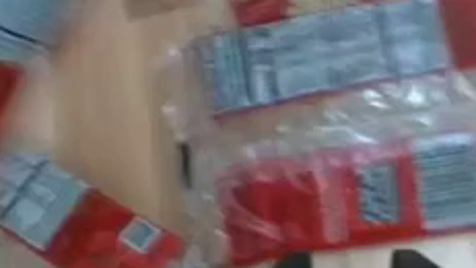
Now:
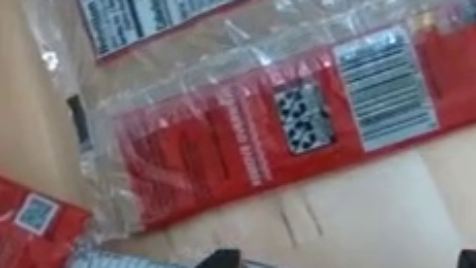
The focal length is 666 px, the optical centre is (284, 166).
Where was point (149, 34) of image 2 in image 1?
[259, 101]
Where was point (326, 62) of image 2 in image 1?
[404, 151]
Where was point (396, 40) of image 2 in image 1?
[464, 142]
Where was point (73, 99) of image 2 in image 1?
[184, 144]
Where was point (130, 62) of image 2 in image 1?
[240, 122]
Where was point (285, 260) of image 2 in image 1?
out of view
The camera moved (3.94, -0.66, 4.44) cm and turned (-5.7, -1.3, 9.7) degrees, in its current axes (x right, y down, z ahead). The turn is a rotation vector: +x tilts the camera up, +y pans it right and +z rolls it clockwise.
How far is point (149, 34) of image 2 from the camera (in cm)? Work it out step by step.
In image 1: (259, 101)
Lens distortion: small
With the camera's turn undone = (259, 101) rotated by (5.7, 1.3, -9.7) degrees = (257, 38)
Shift in x = 257 - 149 = 108 px
Pixels from centre = 257 - 284 = -27 px
Depth = (focal length · move right - pixels from centre · move ahead) / shift = (666 · 3.94 - (-27) · 4.44) / 108 = (2624.04 - (-119.88)) / 108 = 2743.92 / 108 = 25.4 cm
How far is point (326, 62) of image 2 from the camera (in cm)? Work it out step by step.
In image 1: (404, 151)
Lens distortion: small
With the camera's turn undone = (404, 151) rotated by (5.7, 1.3, -9.7) degrees = (411, 63)
Shift in x = 411 - 326 = 85 px
Pixels from centre = 411 - 284 = 127 px
Depth = (focal length · move right - pixels from centre · move ahead) / shift = (666 · 3.94 - 127 · 4.44) / 85 = (2624.04 - 563.88) / 85 = 2060.16 / 85 = 24.2 cm
